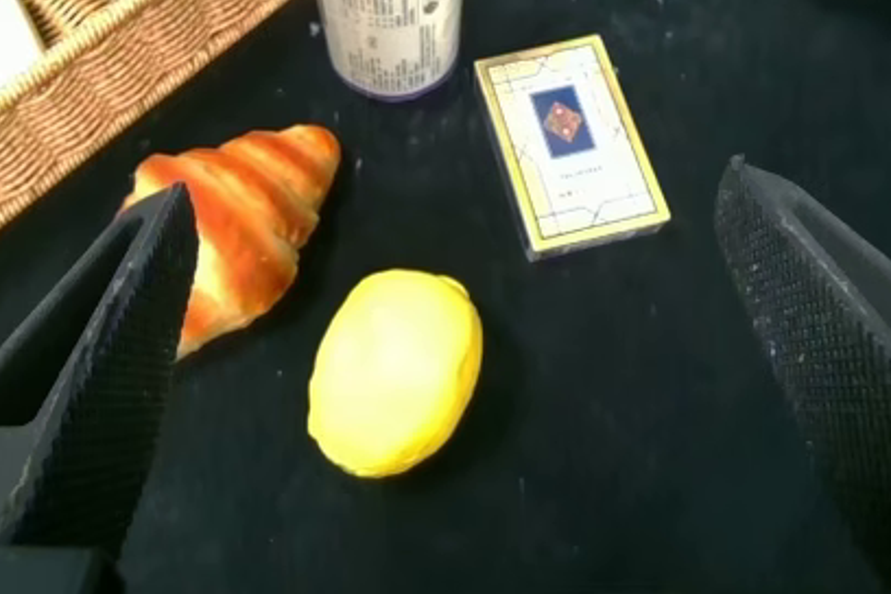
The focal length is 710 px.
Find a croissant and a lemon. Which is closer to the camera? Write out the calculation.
Croissant: at (260, 180), depth ≈ 29.4 cm
Lemon: at (396, 374), depth ≈ 24.7 cm
Depths: 24.7 < 29.4
Closer: lemon
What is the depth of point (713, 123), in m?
0.336
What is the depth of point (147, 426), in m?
0.096
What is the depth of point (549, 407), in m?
0.291
